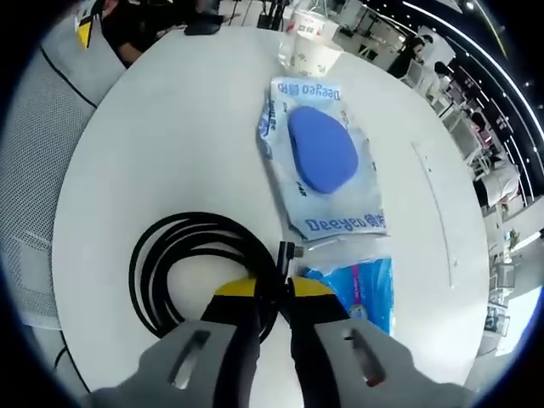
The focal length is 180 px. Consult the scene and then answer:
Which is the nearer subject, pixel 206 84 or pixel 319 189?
pixel 319 189

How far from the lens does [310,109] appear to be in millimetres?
195

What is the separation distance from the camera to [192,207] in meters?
0.133

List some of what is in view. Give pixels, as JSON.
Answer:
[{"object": "coiled black cable", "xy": [191, 268]}]

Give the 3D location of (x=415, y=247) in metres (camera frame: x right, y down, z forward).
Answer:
(0.183, 0.061, 0.175)

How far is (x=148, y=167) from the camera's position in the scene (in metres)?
0.135

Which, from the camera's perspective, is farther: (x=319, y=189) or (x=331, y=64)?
(x=331, y=64)

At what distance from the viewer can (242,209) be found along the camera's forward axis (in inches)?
5.62

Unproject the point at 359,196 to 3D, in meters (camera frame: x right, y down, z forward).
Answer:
(0.085, -0.004, 0.165)

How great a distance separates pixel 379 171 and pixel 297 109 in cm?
13.2

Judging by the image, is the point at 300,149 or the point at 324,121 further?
the point at 324,121

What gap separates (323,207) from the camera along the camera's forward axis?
5.98 inches

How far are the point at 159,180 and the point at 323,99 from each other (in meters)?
0.221

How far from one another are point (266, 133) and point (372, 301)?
17.8 centimetres

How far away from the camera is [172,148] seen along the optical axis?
0.148 m

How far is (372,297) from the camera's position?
10.2 cm

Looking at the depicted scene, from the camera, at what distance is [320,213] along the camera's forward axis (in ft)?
0.484
